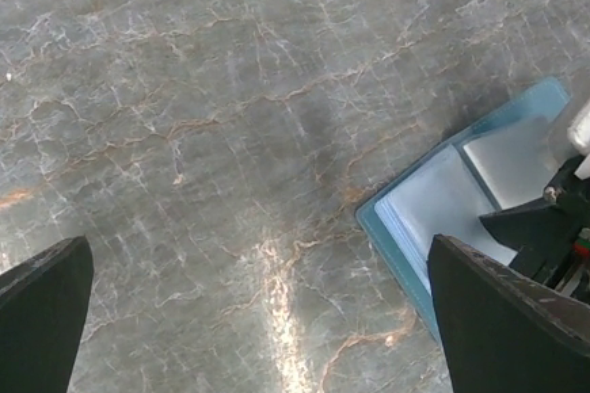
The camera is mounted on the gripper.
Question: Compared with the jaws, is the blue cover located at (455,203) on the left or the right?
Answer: right

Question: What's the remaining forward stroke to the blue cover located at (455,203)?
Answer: approximately 14.1 centimeters

